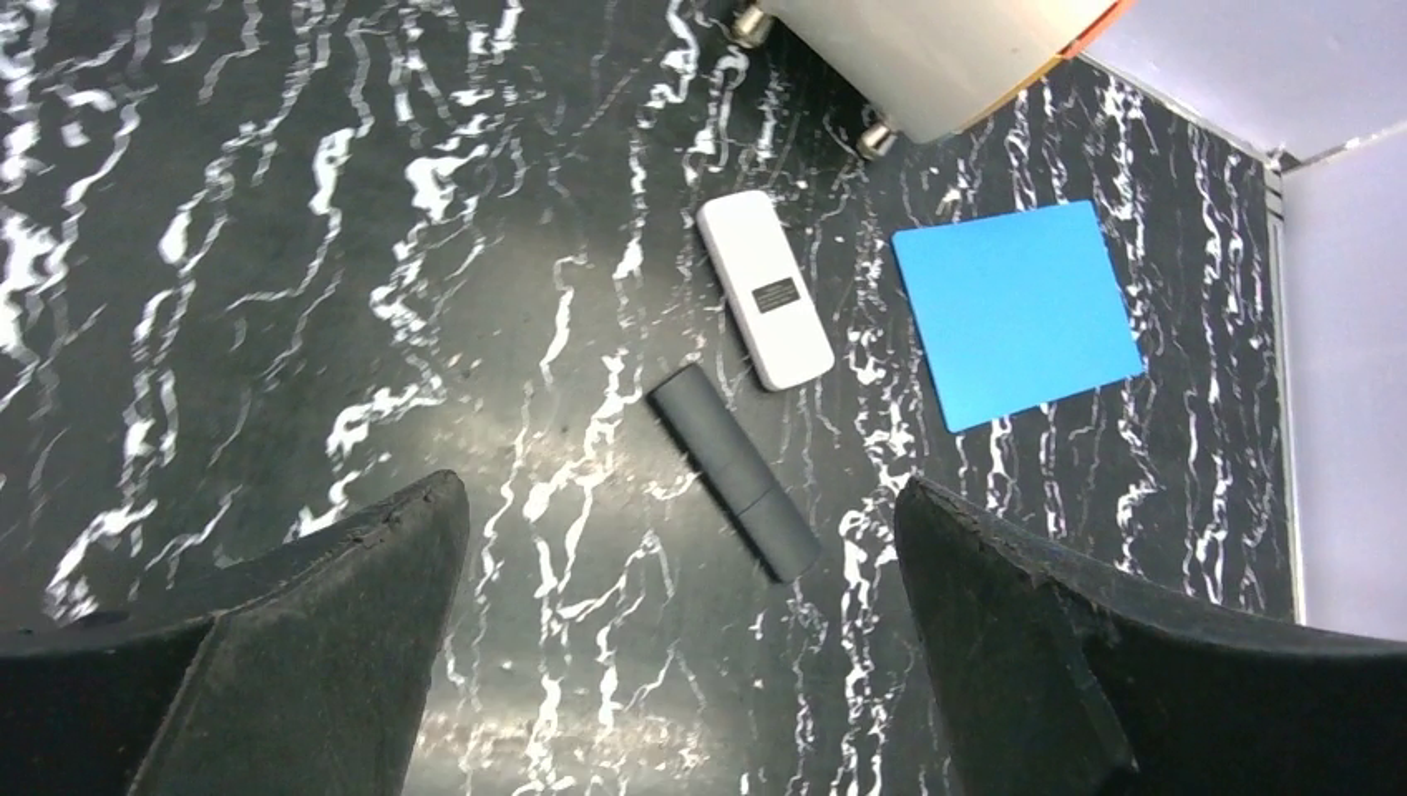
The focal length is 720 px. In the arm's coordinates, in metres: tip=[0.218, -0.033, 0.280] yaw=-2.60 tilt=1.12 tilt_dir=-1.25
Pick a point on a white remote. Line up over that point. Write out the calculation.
White remote: at (740, 224)
Going straight down, the gripper lands at: (474, 525)
Error right in the image ≈ 0.156 m
Error up in the image ≈ 0.199 m
Image right, in the arm's axes = (cos(yaw), sin(yaw)) = (cos(-2.60), sin(-2.60)) = (-0.857, -0.516)
Image up, in the arm's axes = (-sin(yaw), cos(yaw)) = (0.516, -0.857)
Move = error right × image right + error up × image up = 0.156 × (-0.857, -0.516) + 0.199 × (0.516, -0.857) = (-0.031, -0.251) m
Target = tip + move = (0.218, -0.033) + (-0.031, -0.251) = (0.187, -0.284) m
Distance to move = √((-0.031)² + (-0.251)²) = 0.253 m
Already lined up (within 0.02 m)? 0.253 ≥ 0.02, so no
